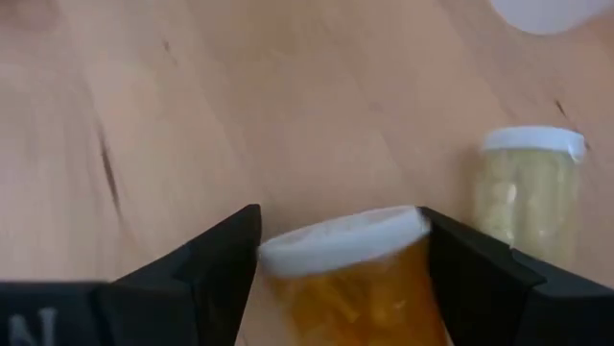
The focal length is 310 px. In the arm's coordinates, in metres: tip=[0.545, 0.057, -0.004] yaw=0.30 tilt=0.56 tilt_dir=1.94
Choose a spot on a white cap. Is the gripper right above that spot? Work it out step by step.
White cap: at (345, 242)
Going straight down, the gripper lands at: (335, 225)
Error right in the picture ≈ 0.001 m
Error up in the picture ≈ -0.006 m
Picture right, in the arm's axes = (cos(yaw), sin(yaw)) = (cos(0.30), sin(0.30)) = (0.955, 0.296)
Picture up, in the arm's axes = (-sin(yaw), cos(yaw)) = (-0.296, 0.955)
Move = error right × picture right + error up × picture up = 0.001 × (0.955, 0.296) + (-0.006) × (-0.296, 0.955) = (0.003, -0.005) m
Goal = tip + move = (0.545, 0.057) + (0.003, -0.005) = (0.548, 0.052) m
Length of the move = √(0.003² + (-0.005)²) = 0.006 m
Lined up (within 0.02 m)? 0.006 < 0.02, so yes
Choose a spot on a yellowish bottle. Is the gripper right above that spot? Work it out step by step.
Yellowish bottle: at (531, 192)
Going straight down, the gripper lands at: (335, 225)
Error right in the picture ≈ 0.056 m
Error up in the picture ≈ 0.009 m
Picture right, in the arm's axes = (cos(yaw), sin(yaw)) = (cos(0.30), sin(0.30)) = (0.955, 0.296)
Picture up, in the arm's axes = (-sin(yaw), cos(yaw)) = (-0.296, 0.955)
Move = error right × picture right + error up × picture up = 0.056 × (0.955, 0.296) + 0.009 × (-0.296, 0.955) = (0.051, 0.025) m
Goal = tip + move = (0.545, 0.057) + (0.051, 0.025) = (0.596, 0.082) m
Length of the move = √(0.051² + 0.025²) = 0.057 m
Lined up (within 0.02 m)? 0.057 ≥ 0.02, so no
